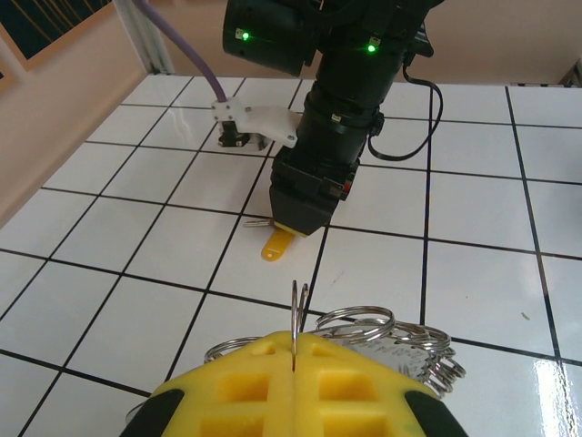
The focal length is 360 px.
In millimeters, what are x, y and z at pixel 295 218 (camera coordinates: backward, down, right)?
(-326, -2, 5)

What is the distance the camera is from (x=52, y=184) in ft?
1.602

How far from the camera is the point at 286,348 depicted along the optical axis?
81 mm

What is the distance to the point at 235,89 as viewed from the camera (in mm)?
590

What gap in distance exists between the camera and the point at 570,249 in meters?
0.331

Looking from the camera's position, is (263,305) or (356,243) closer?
(263,305)

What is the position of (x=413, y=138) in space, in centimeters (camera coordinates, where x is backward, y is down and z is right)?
(-45.8, -10.4, 15.8)

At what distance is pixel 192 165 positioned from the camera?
47.8 cm

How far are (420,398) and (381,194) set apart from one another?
0.356 metres

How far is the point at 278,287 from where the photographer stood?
1.128 feet

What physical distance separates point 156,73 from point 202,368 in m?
0.768

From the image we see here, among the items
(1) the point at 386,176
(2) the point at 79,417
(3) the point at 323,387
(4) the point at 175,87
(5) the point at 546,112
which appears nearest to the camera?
(3) the point at 323,387

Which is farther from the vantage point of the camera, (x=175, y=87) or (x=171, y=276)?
(x=175, y=87)

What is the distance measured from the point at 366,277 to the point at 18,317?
348 millimetres

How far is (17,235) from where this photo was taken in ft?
1.419

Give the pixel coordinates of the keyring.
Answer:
[382, 329]

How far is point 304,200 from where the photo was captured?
30.7 cm

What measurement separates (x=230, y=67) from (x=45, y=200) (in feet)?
1.316
